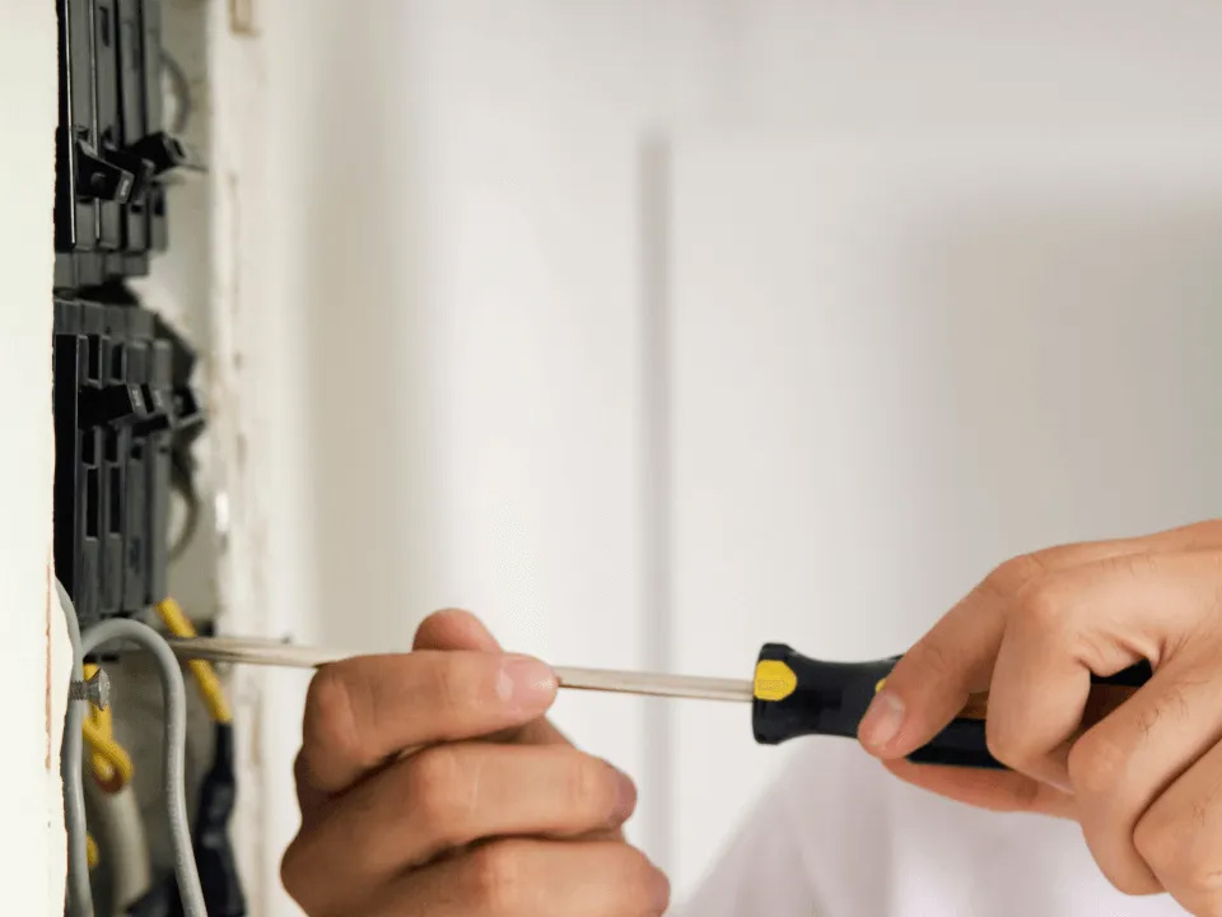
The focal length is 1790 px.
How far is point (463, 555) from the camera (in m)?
0.685
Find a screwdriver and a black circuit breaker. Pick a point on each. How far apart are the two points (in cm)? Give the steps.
Screwdriver: pixel (773, 690), depth: about 45.1 cm
Black circuit breaker: pixel (116, 451), depth: about 47.8 cm
Offset across the image: about 18.4 cm
Depth offset = 47.8 - 45.1 = 2.7 cm
Total distance = sqrt(offset across the image^2 + depth offset^2) = sqrt(18.4^2 + 2.7^2) = 18.6 cm
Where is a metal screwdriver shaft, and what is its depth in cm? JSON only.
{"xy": [561, 673], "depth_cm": 46.4}
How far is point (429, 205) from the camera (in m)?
0.654
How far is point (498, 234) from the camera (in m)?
0.691
